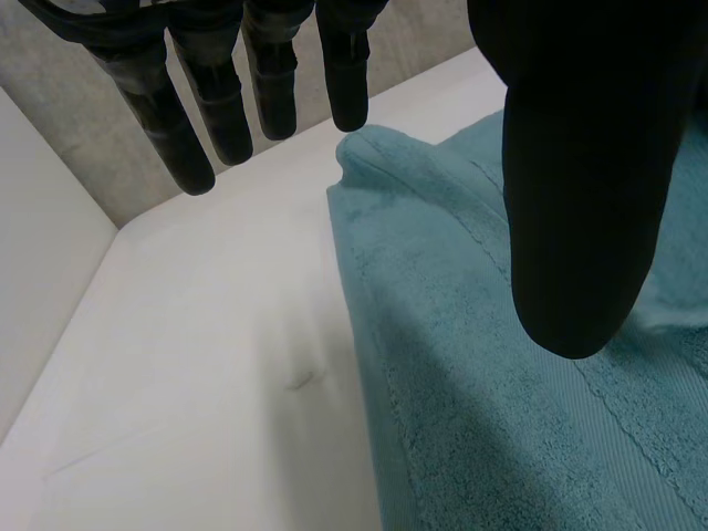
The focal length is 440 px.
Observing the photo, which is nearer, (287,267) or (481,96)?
(287,267)

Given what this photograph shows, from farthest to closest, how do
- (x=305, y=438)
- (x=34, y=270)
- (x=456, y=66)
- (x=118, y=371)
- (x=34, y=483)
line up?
(x=456, y=66) → (x=34, y=270) → (x=118, y=371) → (x=34, y=483) → (x=305, y=438)

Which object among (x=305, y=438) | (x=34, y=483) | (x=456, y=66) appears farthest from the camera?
(x=456, y=66)

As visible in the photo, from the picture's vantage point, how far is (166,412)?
0.985ft

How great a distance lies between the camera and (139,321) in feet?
1.384

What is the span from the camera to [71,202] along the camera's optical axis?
2.077 ft

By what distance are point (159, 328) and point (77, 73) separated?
0.470m

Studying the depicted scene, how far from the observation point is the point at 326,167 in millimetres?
553

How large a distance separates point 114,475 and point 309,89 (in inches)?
24.47

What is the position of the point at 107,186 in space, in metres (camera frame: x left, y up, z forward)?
(0.407, 0.136, 0.710)

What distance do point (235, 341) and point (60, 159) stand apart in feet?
1.760

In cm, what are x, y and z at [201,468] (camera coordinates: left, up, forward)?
(8.8, -11.5, 24.8)

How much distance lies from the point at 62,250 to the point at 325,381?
47.5 centimetres

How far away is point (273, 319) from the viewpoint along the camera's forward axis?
0.334 metres

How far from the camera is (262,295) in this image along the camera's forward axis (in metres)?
0.368

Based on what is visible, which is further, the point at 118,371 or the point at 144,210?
the point at 144,210

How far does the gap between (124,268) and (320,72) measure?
1.405ft

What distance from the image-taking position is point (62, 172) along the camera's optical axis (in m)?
0.648

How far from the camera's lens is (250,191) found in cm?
59.7

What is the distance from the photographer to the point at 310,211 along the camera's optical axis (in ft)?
1.525

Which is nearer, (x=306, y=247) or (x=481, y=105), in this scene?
(x=306, y=247)

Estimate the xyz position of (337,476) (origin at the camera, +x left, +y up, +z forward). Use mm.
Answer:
(8, -102, 212)

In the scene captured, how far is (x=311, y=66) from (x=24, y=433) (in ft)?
2.009
